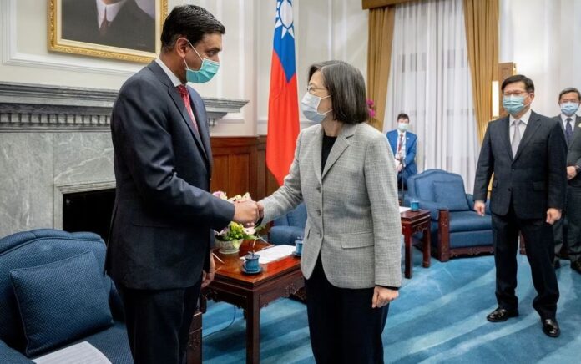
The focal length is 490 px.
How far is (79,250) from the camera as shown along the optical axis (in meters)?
2.23

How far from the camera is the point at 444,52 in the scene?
6316mm

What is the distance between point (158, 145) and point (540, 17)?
18.9 feet

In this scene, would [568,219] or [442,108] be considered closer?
[568,219]

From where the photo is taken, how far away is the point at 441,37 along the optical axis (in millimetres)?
6312

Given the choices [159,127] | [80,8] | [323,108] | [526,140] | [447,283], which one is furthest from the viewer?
[447,283]

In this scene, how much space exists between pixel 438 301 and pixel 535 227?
104 cm

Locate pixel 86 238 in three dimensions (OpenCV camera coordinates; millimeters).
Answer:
(-967, 267, 2316)

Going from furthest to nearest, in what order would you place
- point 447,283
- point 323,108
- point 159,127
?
1. point 447,283
2. point 323,108
3. point 159,127

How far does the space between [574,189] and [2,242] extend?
449cm

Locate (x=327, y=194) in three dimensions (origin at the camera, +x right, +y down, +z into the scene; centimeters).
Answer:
(13, 4, 165)

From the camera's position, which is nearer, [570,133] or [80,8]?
[80,8]

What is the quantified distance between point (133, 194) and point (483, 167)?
254cm

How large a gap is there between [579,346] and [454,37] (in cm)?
442

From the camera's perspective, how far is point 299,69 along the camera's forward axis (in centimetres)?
631

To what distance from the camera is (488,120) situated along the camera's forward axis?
5969 millimetres

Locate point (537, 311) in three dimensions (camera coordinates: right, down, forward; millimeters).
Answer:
(1640, 863, 3250)

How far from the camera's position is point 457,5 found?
6.19m

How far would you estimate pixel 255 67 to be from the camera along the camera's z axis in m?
5.15

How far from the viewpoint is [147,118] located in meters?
1.31

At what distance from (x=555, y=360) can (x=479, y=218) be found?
234cm

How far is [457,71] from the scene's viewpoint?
623 centimetres

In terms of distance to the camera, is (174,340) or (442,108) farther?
(442,108)
